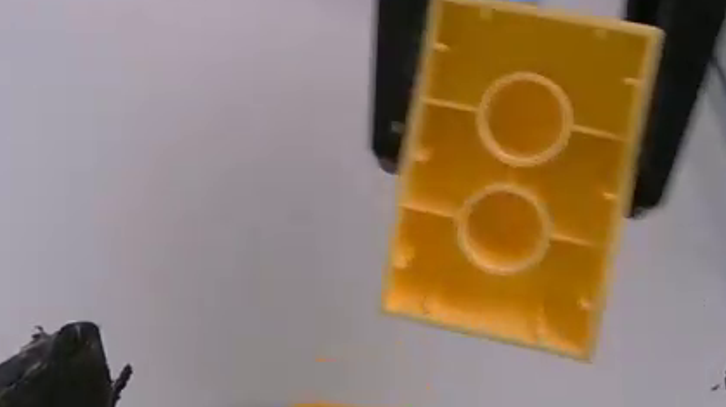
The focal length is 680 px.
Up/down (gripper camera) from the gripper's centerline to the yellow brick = up
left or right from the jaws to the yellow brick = right
